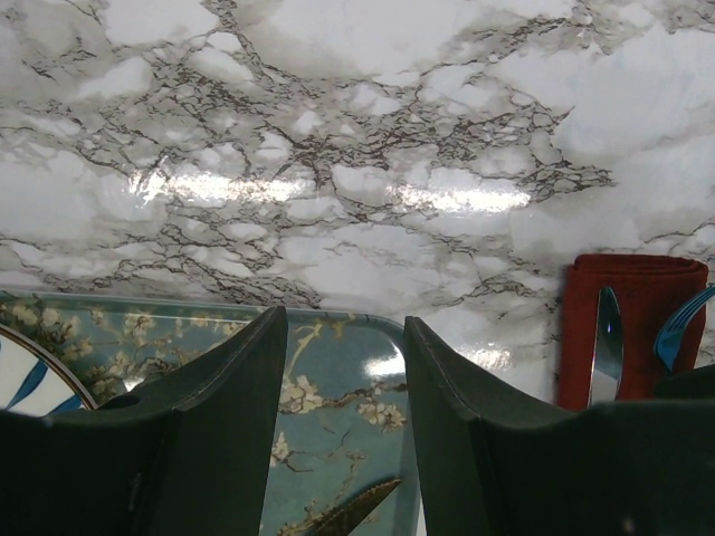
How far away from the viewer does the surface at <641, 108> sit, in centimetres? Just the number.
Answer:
28.0
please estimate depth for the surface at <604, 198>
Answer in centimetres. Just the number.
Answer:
28.5
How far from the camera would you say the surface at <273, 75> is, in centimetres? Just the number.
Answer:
24.6
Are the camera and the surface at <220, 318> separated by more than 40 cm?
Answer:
no
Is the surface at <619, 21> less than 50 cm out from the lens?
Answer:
yes
